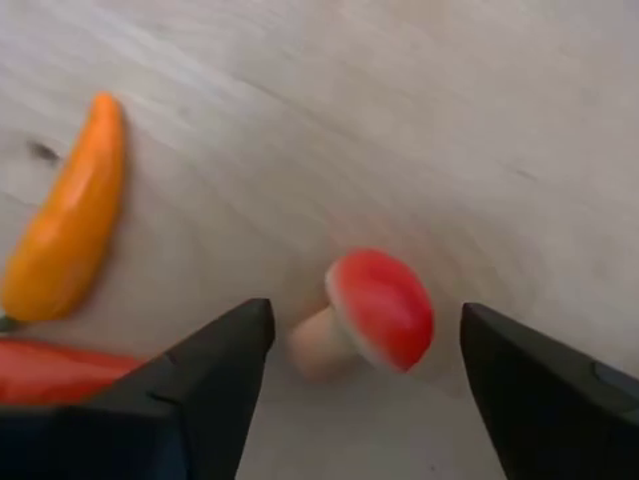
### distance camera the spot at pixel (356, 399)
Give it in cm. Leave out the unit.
10.6

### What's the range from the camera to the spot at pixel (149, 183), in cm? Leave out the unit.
9.4

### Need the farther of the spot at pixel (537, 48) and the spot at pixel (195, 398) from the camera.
spot at pixel (537, 48)

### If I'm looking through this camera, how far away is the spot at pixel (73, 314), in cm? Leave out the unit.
9.8

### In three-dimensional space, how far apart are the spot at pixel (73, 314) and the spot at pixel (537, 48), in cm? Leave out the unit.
11.9

